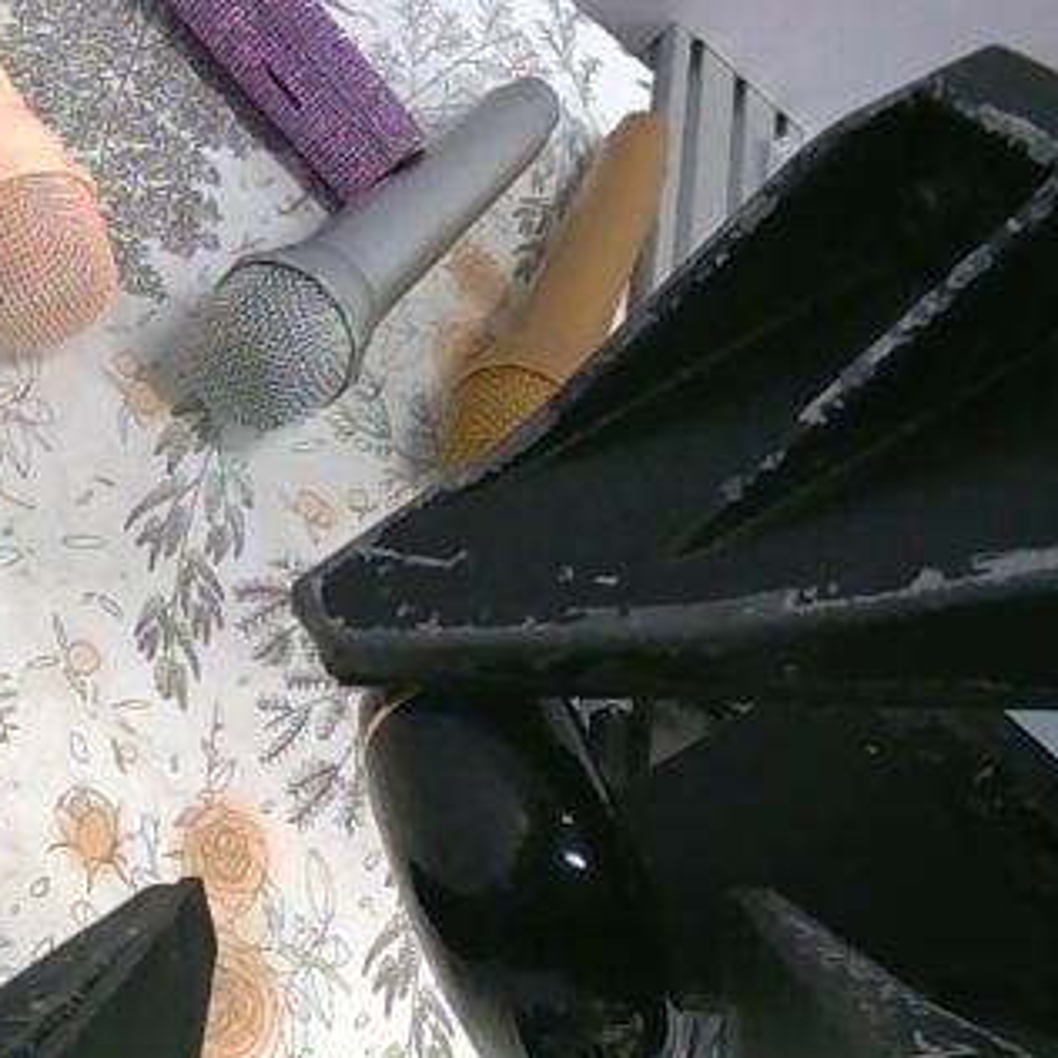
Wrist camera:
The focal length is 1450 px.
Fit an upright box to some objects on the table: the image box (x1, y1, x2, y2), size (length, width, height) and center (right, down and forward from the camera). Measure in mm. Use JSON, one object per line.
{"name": "gray microphone", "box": [181, 77, 559, 429], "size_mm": [219, 44, 48], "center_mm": [-44, -102, 503]}

